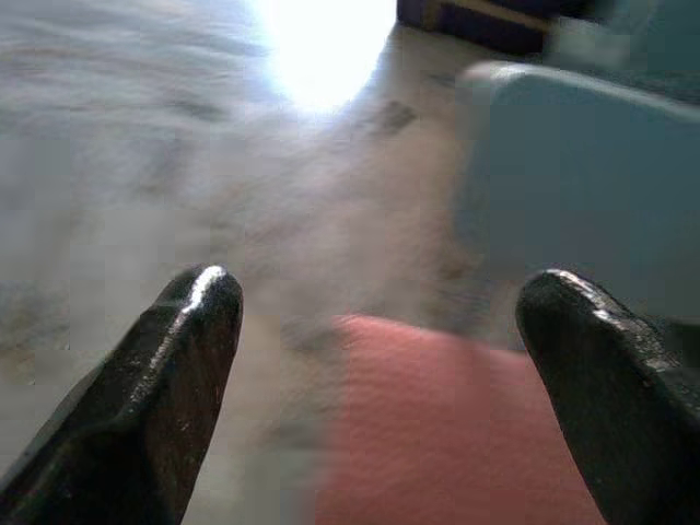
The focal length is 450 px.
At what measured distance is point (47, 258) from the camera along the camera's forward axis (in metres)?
0.839

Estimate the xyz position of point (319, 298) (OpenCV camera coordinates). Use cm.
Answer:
(-6.8, 6.6, 88.5)

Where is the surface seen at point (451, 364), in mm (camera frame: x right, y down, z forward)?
(103, 105, 467)

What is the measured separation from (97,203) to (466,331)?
79.8cm

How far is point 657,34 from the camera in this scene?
788 millimetres

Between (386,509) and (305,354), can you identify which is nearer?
(386,509)

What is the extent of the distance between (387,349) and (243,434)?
40.7 cm

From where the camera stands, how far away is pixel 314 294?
888 millimetres

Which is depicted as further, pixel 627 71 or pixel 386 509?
pixel 627 71

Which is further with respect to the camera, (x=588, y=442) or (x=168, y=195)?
(x=168, y=195)

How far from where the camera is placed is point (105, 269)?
2.774 feet

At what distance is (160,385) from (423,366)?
1.383ft

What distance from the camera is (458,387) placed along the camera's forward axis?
1.469ft

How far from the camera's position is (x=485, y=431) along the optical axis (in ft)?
1.383

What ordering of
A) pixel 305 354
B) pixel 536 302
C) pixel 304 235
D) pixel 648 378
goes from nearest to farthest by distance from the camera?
1. pixel 648 378
2. pixel 536 302
3. pixel 305 354
4. pixel 304 235

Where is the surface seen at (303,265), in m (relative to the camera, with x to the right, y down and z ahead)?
(-0.105, 0.000, 0.919)

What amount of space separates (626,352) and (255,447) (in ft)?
2.524

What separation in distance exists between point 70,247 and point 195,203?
252 mm

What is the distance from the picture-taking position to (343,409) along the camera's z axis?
0.437 metres

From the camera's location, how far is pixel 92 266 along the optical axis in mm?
845

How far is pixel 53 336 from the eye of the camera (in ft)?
2.569

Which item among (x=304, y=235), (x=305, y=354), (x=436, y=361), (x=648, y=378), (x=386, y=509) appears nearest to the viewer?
(x=648, y=378)

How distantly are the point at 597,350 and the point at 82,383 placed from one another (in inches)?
3.18
